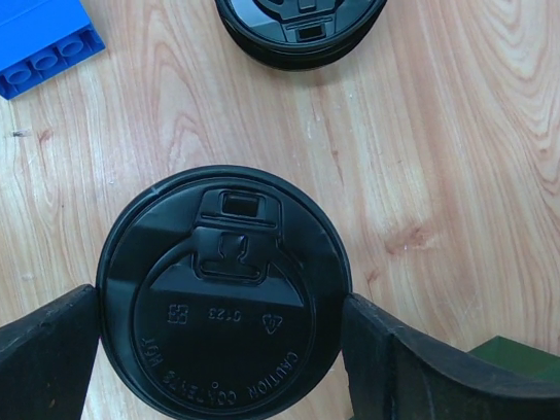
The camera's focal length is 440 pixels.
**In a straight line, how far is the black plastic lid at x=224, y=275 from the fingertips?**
About 0.7 inches.

